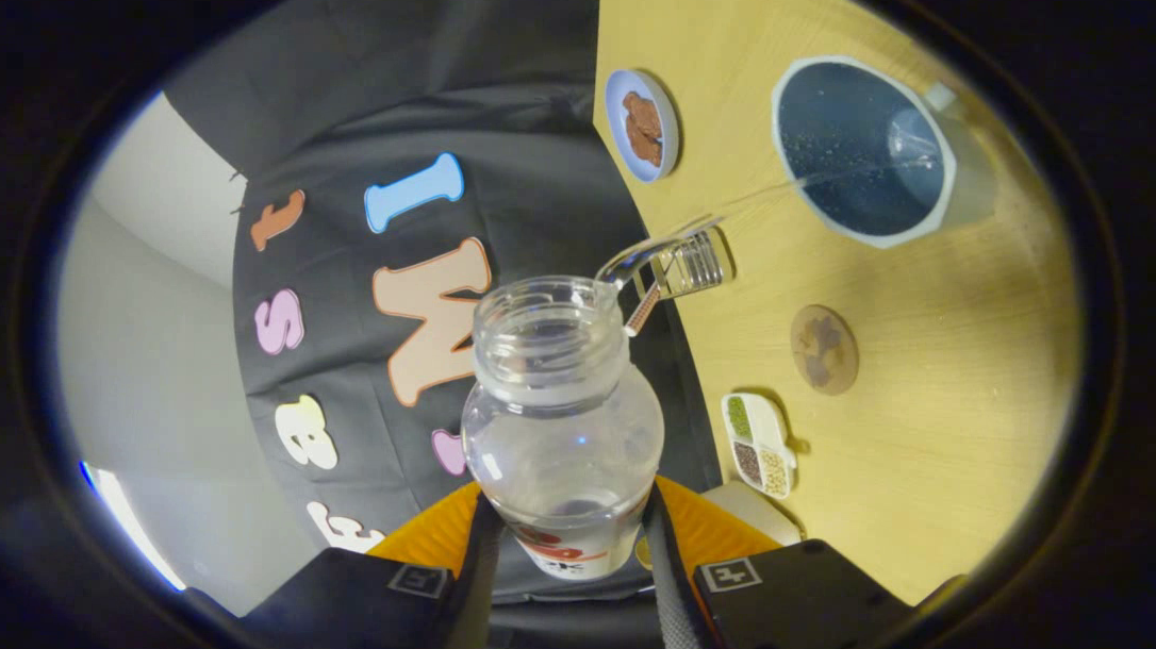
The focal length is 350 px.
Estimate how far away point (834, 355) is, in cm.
23.2
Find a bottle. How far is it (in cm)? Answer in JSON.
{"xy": [563, 429], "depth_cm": 8.9}
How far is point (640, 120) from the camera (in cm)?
38.8
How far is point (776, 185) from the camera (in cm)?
23.2
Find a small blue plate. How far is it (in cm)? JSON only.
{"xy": [641, 126], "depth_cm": 39.7}
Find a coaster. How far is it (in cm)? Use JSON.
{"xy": [824, 349], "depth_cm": 24.3}
